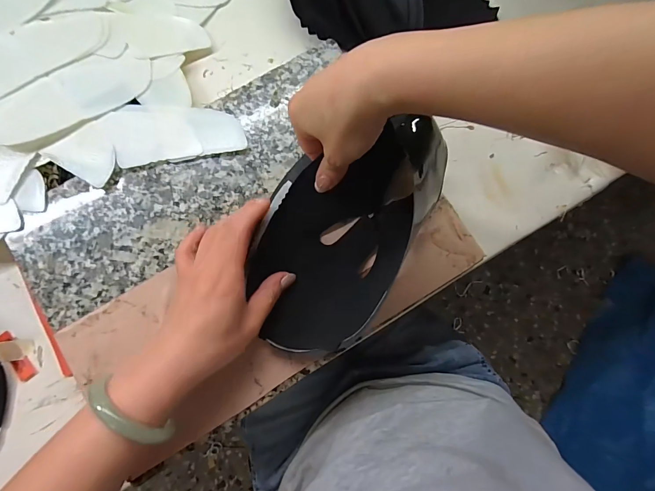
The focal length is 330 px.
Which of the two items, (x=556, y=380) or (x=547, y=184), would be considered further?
(x=556, y=380)

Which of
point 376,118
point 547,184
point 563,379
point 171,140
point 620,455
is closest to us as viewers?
point 376,118

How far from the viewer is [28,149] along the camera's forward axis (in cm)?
31.2

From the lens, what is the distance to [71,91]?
32.3 cm

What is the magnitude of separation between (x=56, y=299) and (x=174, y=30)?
30.2cm

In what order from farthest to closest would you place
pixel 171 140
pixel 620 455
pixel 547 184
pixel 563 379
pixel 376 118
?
pixel 563 379 → pixel 620 455 → pixel 547 184 → pixel 171 140 → pixel 376 118

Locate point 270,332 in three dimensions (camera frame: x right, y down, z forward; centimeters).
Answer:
(-5.2, 7.9, 29.8)

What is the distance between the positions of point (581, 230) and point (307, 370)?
3.814 feet

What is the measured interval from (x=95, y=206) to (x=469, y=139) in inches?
15.29

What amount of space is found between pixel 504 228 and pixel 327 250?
0.194 m

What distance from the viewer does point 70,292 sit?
30.4 centimetres

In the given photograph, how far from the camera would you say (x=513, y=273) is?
107.1cm

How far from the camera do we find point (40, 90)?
0.319 m

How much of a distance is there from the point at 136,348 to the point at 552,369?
1207 mm

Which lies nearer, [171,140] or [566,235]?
[171,140]

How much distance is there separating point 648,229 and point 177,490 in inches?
64.41

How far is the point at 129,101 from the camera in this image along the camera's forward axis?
1.080 feet

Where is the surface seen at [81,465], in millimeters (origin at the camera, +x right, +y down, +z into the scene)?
(-162, 145, 216)

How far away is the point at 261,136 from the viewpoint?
33.0cm

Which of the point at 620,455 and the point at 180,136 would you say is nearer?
the point at 180,136

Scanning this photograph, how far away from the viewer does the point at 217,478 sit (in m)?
0.959

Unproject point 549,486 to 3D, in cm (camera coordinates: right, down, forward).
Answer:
(14.3, 15.5, 21.0)

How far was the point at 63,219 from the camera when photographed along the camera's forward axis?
0.314 metres
